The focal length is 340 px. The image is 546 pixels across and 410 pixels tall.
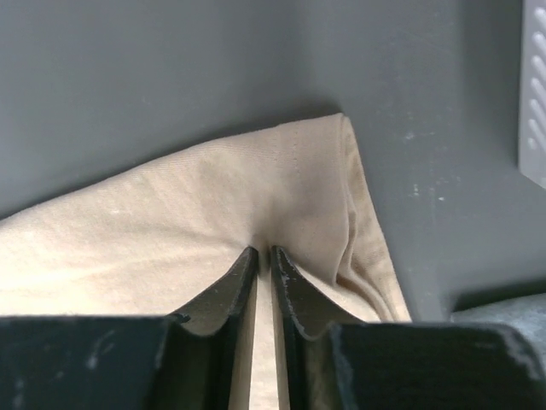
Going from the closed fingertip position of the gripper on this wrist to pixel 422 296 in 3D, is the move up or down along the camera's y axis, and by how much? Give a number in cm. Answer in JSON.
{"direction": "down", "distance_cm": 2.0}

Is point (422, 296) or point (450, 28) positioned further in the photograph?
point (422, 296)

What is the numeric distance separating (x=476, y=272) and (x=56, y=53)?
190mm

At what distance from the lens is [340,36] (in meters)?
0.109

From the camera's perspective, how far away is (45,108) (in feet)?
0.440

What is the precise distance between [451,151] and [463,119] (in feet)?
0.039

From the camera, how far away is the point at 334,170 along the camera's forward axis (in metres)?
0.128

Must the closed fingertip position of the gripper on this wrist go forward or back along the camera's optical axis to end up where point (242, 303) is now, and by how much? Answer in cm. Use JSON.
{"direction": "back", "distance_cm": 6.4}

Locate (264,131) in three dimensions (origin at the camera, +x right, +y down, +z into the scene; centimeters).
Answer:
(-0.3, -2.9, 12.7)

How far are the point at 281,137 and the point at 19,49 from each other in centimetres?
10.5

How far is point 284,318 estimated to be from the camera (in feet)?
0.247

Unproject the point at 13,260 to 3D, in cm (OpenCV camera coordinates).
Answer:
(-12.8, 2.6, 16.3)

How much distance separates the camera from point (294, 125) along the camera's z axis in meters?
0.124

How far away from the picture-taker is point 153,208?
0.145 metres

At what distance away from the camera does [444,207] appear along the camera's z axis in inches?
5.16

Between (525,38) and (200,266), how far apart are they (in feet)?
0.481

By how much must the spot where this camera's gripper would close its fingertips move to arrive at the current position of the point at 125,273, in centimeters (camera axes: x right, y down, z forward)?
(-6.8, 1.2, 1.2)

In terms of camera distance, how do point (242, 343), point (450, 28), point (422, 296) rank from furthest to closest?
point (422, 296), point (450, 28), point (242, 343)

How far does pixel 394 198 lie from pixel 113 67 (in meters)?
0.118

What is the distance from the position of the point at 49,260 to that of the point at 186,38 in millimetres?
124

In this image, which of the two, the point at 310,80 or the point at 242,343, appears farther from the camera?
the point at 310,80

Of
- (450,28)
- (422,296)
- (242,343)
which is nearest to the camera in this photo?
(242,343)

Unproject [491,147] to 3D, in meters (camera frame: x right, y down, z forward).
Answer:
(0.079, -0.022, 0.119)

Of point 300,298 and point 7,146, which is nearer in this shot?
point 300,298

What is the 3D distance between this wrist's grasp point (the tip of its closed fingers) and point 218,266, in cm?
2.2

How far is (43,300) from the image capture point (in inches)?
6.90

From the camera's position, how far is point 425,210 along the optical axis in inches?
5.23
